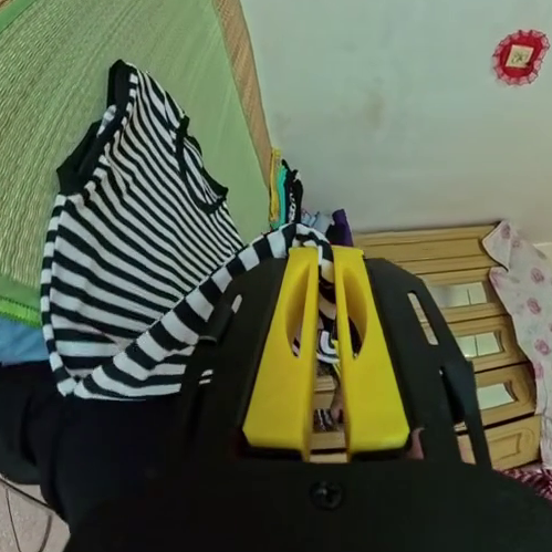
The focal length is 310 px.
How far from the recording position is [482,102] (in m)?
1.15

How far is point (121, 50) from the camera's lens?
327mm

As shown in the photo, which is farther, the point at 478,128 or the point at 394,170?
the point at 394,170

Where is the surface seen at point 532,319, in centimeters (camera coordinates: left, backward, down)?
(-193.4, -181.8, 36.3)

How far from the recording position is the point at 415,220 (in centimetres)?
226.1

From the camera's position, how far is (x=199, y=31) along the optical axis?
0.57m

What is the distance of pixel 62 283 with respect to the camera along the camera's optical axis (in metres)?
0.25

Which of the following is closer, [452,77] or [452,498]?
[452,498]

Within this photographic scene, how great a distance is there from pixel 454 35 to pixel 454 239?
1713 mm

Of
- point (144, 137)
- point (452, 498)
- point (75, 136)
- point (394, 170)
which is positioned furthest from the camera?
point (394, 170)

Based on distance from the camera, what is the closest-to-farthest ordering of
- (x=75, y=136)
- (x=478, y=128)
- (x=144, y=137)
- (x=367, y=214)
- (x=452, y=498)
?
(x=452, y=498) → (x=75, y=136) → (x=144, y=137) → (x=478, y=128) → (x=367, y=214)

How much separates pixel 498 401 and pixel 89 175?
254.7 cm

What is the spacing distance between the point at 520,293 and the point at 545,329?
13.99 inches

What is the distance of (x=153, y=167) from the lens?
17.30 inches

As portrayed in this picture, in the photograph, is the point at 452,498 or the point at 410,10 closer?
the point at 452,498

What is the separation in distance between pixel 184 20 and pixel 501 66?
134.3cm

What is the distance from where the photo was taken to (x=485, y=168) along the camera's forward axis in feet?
5.30

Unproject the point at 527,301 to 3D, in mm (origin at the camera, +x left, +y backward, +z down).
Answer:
(-1934, -1885, 227)

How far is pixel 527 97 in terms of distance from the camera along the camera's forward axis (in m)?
1.05

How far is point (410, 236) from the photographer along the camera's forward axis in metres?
2.33

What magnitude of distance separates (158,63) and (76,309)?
41.7 centimetres

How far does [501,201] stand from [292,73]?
1.91 metres

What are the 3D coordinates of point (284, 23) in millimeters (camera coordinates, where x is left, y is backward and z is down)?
(4, -913, -922)
